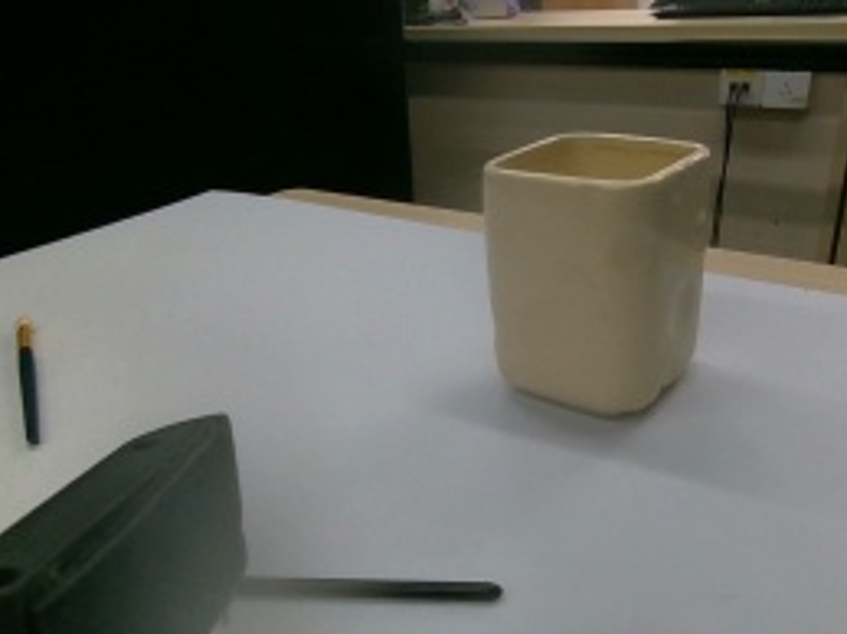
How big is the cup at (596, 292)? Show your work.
Physical size: about 13.6 cm
Edge pixels: (596, 135), (596, 413)
Apparent size = 413 - 135 = 278 px
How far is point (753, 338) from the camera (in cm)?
38.8
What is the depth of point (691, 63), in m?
1.103
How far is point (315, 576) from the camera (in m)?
0.251
